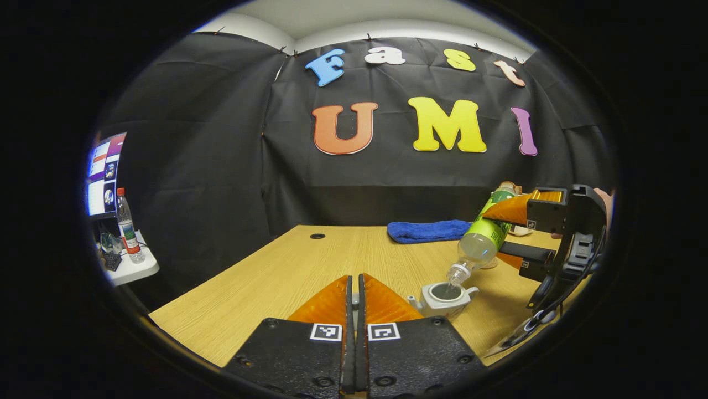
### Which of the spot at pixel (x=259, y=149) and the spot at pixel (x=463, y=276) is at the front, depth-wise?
the spot at pixel (x=463, y=276)

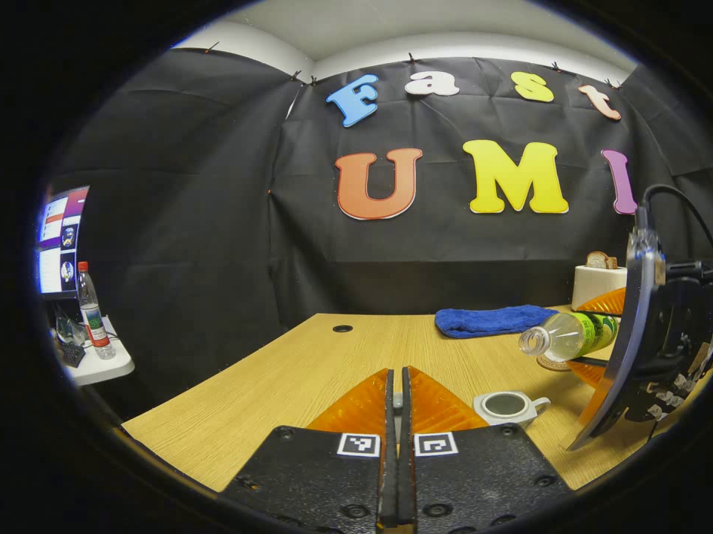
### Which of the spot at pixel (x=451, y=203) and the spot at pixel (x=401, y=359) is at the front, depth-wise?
the spot at pixel (x=401, y=359)

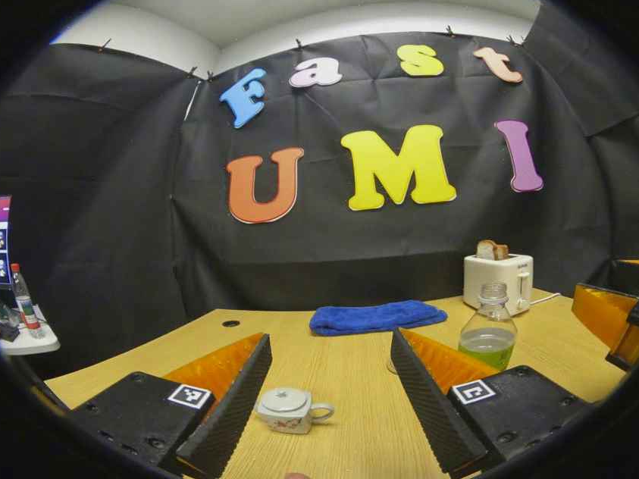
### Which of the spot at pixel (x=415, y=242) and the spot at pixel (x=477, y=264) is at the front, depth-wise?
the spot at pixel (x=477, y=264)

